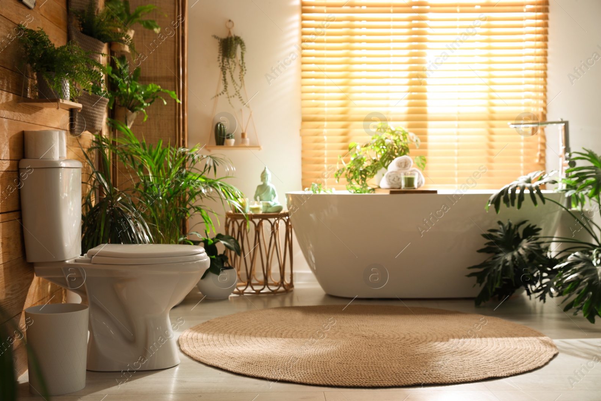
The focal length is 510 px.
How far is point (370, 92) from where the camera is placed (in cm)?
387

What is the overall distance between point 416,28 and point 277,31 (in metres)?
1.06

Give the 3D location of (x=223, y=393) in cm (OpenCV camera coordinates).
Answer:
(-27, 67, 175)

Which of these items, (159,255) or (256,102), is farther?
(256,102)

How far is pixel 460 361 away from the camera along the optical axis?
2067 millimetres

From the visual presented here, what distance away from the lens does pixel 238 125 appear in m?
3.82

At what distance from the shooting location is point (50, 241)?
1.98 m

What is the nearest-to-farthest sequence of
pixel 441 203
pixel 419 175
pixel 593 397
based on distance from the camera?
pixel 593 397 → pixel 441 203 → pixel 419 175

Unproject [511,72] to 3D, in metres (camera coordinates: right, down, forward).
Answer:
(1.64, -1.00, 3.94)

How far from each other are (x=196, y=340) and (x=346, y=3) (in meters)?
2.75

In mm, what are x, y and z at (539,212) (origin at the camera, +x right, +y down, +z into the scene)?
(1479, 73, 3134)

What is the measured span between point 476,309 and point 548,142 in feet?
5.51

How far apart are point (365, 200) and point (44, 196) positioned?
5.79 feet

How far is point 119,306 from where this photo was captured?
6.62 feet

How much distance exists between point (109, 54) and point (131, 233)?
1.42m

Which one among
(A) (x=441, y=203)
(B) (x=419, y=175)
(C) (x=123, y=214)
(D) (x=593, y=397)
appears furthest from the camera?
(B) (x=419, y=175)

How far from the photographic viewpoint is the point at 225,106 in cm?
381

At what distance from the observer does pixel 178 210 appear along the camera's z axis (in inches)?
119

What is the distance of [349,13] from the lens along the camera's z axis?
3865 millimetres

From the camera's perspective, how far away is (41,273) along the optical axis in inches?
78.9

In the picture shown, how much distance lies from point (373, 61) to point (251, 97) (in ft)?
3.19

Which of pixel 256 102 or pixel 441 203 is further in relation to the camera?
pixel 256 102
